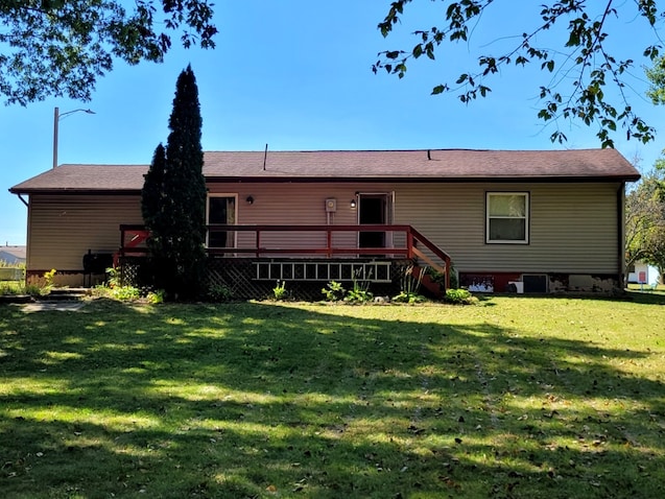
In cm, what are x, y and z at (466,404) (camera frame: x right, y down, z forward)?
(109, 126, 428)

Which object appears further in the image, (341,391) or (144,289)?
(144,289)

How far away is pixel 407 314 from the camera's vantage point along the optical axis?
8.63m

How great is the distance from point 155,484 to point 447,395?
2.59m

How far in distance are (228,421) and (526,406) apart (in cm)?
235

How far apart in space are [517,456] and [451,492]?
694 mm

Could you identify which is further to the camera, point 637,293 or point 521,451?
point 637,293

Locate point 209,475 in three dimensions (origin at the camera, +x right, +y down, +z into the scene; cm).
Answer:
(-69, 127, 296)

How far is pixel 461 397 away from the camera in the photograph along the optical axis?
176 inches

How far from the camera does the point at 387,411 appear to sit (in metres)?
4.11

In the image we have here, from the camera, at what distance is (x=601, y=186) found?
1341 centimetres

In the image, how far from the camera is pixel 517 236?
13667 mm

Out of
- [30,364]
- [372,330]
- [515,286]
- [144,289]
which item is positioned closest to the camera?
[30,364]

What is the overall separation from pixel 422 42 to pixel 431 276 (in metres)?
7.15

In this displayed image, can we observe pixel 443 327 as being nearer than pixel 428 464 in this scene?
No

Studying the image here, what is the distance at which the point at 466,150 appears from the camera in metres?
16.3

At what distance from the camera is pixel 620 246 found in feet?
43.4

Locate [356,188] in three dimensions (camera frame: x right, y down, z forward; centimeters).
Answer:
(64, -162, 1396)

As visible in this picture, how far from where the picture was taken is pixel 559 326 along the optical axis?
7680mm

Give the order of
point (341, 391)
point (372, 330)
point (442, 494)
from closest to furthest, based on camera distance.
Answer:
point (442, 494) → point (341, 391) → point (372, 330)

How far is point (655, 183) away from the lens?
2981cm

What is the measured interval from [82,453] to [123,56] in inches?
378

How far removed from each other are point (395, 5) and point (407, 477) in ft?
11.5
